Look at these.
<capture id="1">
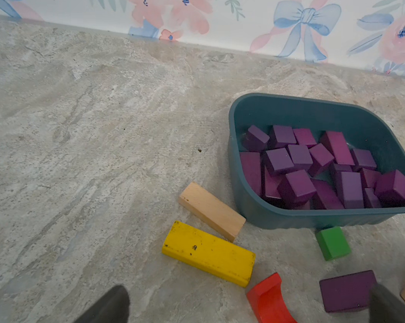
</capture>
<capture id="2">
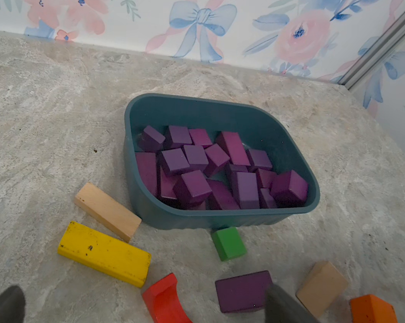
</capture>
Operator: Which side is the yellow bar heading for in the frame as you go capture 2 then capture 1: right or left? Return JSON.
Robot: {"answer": "right"}
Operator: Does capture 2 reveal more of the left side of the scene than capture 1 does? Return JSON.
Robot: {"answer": "no"}
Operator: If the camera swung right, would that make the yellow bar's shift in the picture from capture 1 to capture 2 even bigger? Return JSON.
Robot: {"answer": "yes"}
